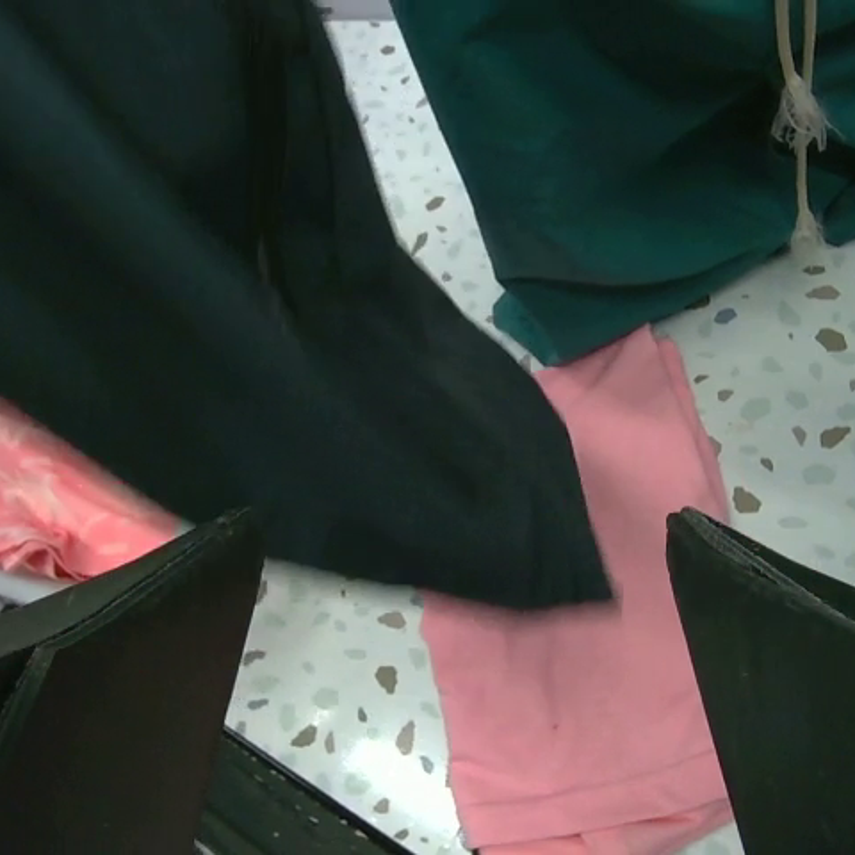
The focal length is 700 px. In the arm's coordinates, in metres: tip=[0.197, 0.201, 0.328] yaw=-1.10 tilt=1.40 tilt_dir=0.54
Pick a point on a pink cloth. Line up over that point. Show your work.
Pink cloth: pixel (581, 747)
Where the gripper would land: (651, 713)
Error right in the image: about -0.042 m
Error up in the image: about -0.016 m
Image right, in the arm's axes = (cos(yaw), sin(yaw)) = (cos(-1.10), sin(-1.10)) = (0.454, -0.891)
Image up, in the arm's axes = (-sin(yaw), cos(yaw)) = (0.891, 0.454)
Move = error right * image right + error up * image up = -0.042 * (0.454, -0.891) + (-0.016) * (0.891, 0.454) = (-0.033, 0.030) m
Target = tip + move = (0.197, 0.201) + (-0.033, 0.030) = (0.164, 0.231) m
Length of the move = sqrt((-0.033)^2 + 0.030^2) = 0.045 m
Lined up before the move (within 0.02 m)? 0.045 >= 0.02, so no
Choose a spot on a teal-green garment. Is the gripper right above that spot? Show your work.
Teal-green garment: pixel (604, 123)
Where the gripper would land: (651, 713)
Error right in the image: about 0.034 m (measured in the arm's xy plane; from this camera angle, the point appears left of the landing spot)
Error up in the image: about 0.256 m
Image right, in the arm's axes = (cos(yaw), sin(yaw)) = (cos(-1.10), sin(-1.10)) = (0.454, -0.891)
Image up, in the arm's axes = (-sin(yaw), cos(yaw)) = (0.891, 0.454)
Move = error right * image right + error up * image up = 0.034 * (0.454, -0.891) + 0.256 * (0.891, 0.454) = (0.244, 0.086) m
Target = tip + move = (0.197, 0.201) + (0.244, 0.086) = (0.441, 0.287) m
Length of the move = sqrt(0.244^2 + 0.086^2) = 0.259 m
Lined up (within 0.02 m)? 0.259 >= 0.02, so no
